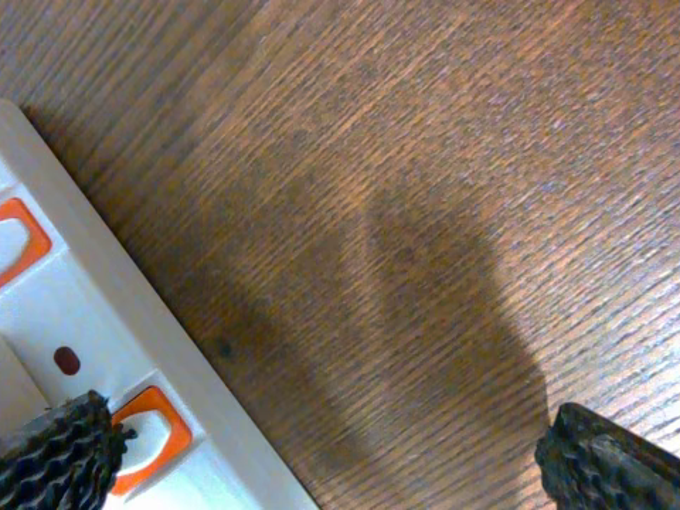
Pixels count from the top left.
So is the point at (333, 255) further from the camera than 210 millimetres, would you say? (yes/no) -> No
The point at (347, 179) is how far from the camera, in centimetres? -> 10.8
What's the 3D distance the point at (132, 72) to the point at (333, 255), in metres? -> 0.071
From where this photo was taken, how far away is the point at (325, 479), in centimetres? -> 11.8
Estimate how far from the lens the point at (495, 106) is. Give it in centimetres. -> 9.9
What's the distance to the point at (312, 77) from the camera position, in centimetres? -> 10.7
